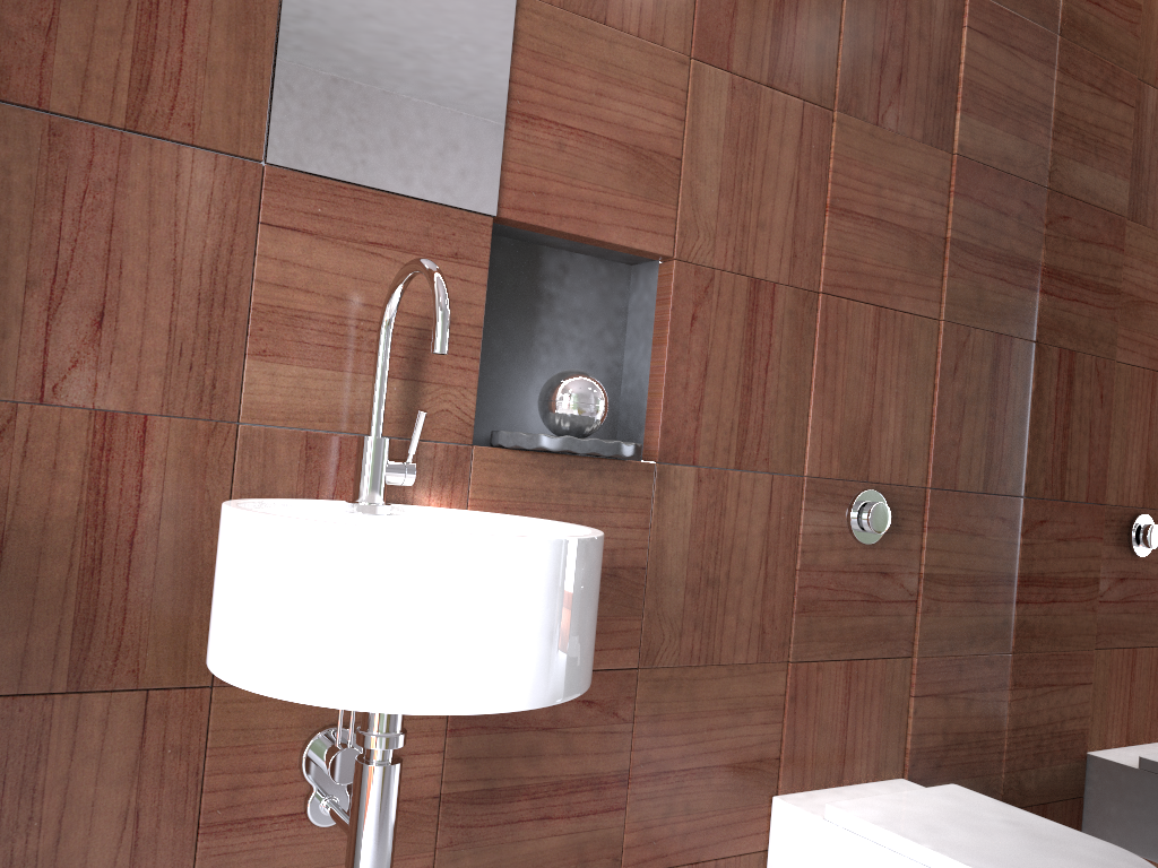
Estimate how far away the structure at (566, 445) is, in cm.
146.4
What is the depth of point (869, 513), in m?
1.766
